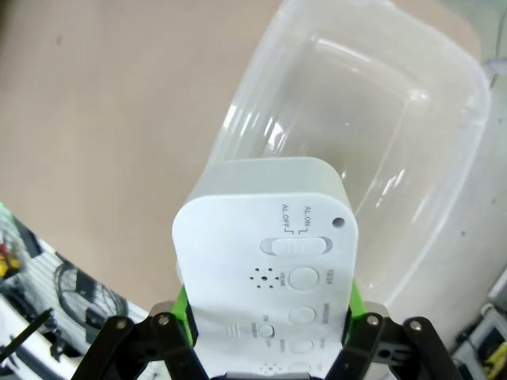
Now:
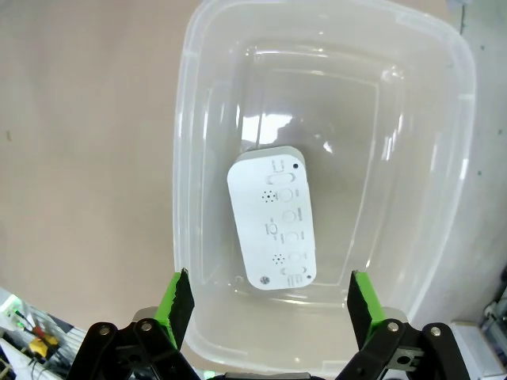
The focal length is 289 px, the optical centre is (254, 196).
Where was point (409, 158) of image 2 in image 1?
[415, 169]
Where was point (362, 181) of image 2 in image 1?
[371, 176]
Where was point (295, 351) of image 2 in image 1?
hidden
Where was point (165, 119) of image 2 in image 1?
[221, 69]
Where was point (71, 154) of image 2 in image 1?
[117, 74]
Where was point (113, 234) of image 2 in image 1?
[129, 159]
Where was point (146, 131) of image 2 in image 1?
[199, 74]
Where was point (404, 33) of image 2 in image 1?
[442, 61]
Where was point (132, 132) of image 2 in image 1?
[185, 71]
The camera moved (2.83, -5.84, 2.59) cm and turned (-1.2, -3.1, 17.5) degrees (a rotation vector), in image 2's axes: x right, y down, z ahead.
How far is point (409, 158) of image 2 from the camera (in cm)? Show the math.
Match in image 1: (415, 169)
Lens distortion: too large to triangulate
Depth by eye ≈ 27.1 cm
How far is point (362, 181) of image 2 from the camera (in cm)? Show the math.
Match in image 1: (371, 176)
Lens distortion: too large to triangulate
Depth by eye ≈ 28.8 cm
